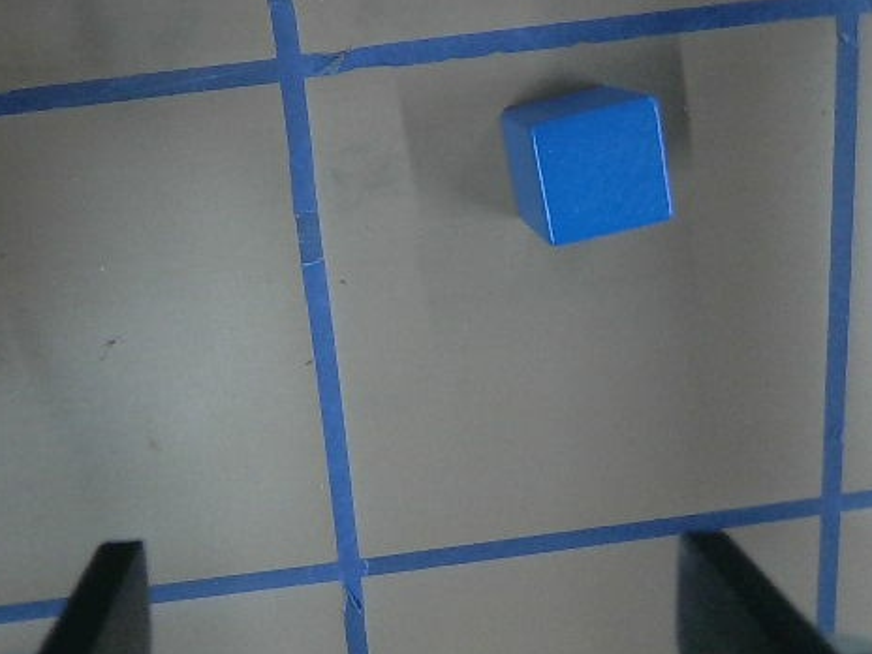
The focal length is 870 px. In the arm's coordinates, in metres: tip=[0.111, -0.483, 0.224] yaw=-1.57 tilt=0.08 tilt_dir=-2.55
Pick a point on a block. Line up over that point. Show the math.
Block: at (587, 147)
Where the gripper would land: (344, 278)
Gap right in the picture ≈ 0.089 m
Gap up in the picture ≈ 0.058 m
Picture right, in the arm's axes = (cos(yaw), sin(yaw)) = (cos(-1.57), sin(-1.57)) = (0.001, -1.000)
Picture up, in the arm's axes = (-sin(yaw), cos(yaw)) = (1.000, 0.001)
Move = gap right × picture right + gap up × picture up = 0.089 × (0.001, -1.000) + 0.058 × (1.000, 0.001) = (0.058, -0.089) m
Goal = tip + move = (0.111, -0.483) + (0.058, -0.089) = (0.169, -0.572) m
Length of the move = √(0.058² + (-0.089)²) = 0.106 m
Lined up to begin with (within 0.02 m)? 0.106 ≥ 0.02, so no
